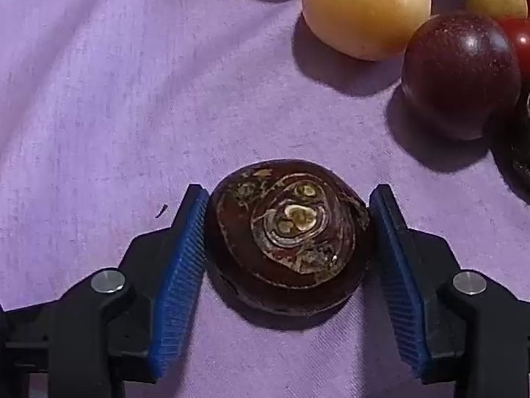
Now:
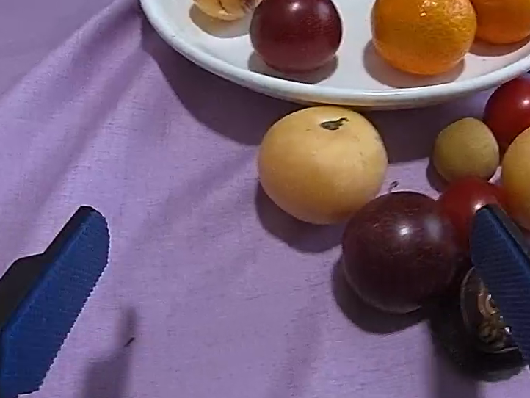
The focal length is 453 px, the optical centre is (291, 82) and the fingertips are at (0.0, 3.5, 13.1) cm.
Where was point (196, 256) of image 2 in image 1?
[232, 107]
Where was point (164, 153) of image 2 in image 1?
[183, 14]
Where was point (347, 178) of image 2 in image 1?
out of view
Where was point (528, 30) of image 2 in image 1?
out of view
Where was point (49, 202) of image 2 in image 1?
[49, 76]
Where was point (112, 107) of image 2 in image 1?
out of view
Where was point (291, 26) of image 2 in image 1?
out of view
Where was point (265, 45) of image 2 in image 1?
out of view
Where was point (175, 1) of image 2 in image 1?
out of view
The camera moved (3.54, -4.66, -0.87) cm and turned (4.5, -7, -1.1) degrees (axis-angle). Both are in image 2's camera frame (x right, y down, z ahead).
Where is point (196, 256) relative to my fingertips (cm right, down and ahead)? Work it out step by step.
Match in image 1: (232, 107)
Lens distortion: too large to triangulate
Estimated depth ~ 16.3 cm
Right of the camera ~ -3.7 cm
Down from the camera ~ 6.7 cm
From the fingertips = (right, down, depth) - fingertips = (-3.7, 6.7, 16.3) - (0.0, 3.5, 13.1) = (-3.7, 3.2, 3.2) cm
Between the fingers? no
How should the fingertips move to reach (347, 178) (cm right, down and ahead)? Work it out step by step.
Match in image 1: out of view, so can't triangulate
Estimated depth ~ 14.6 cm
Right of the camera = (x - centre x) * depth / focal length = (347 - 291) * 14.6 / 453 = 1.8 cm
Down from the camera = (y - centre y) * depth / focal length = (178 - 82) * 14.6 / 453 = 3.1 cm
From the fingertips = (right, down, depth) - fingertips = (1.8, 3.1, 14.6) - (0.0, 3.5, 13.1) = (1.8, -0.4, 1.5) cm
Between the fingers? no
